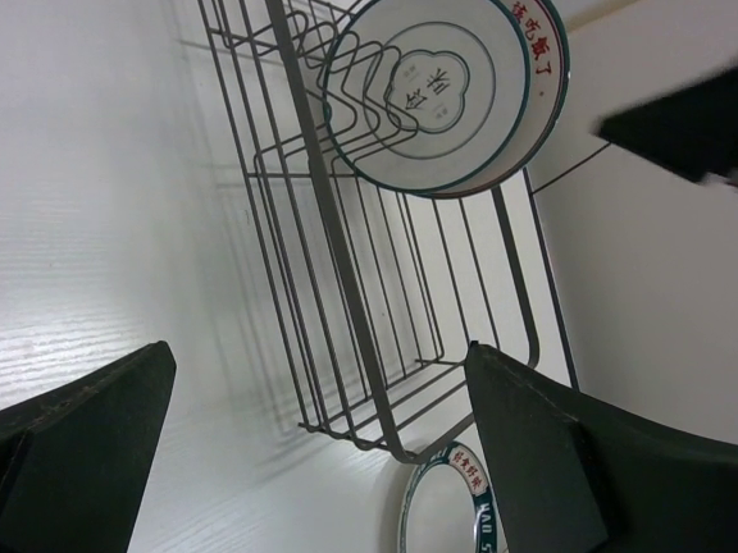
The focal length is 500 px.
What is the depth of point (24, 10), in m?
0.289
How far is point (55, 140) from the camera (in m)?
0.288
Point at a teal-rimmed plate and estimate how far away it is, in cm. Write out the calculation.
Pixel: (427, 77)
Endpoints: (323, 88), (528, 88)
Span in the image = 528 - 323 = 205 px
True span ≈ 17.9 cm
Distance = focal length * true span / span in the image = 500 * 17.9 / 205 = 43.7 cm
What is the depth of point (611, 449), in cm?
7.1
